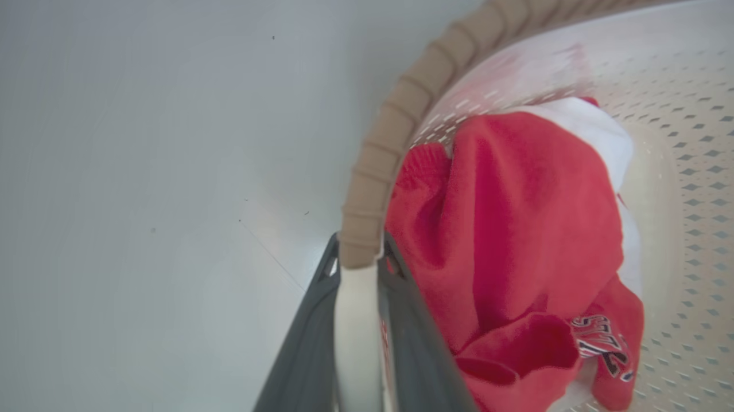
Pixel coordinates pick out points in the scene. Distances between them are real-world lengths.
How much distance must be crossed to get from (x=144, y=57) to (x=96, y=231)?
15.5cm

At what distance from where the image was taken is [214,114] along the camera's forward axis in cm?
22.3

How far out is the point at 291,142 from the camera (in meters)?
0.223

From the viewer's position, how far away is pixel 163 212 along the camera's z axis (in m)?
0.233

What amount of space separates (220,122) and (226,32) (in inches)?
2.82

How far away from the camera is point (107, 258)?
0.238 meters

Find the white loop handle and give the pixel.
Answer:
[355,344]

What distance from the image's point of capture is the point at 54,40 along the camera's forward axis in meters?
0.220

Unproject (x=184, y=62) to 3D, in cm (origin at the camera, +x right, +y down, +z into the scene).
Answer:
(-14.8, -11.6, 21.9)

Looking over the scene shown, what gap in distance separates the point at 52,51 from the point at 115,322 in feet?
0.804

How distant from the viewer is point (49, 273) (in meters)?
0.241

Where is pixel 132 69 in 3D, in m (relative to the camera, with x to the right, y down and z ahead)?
(-0.194, -0.114, 0.221)

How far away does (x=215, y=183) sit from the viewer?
9.01 inches

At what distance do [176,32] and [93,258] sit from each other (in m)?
0.208

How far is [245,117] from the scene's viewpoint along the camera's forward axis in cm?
22.2
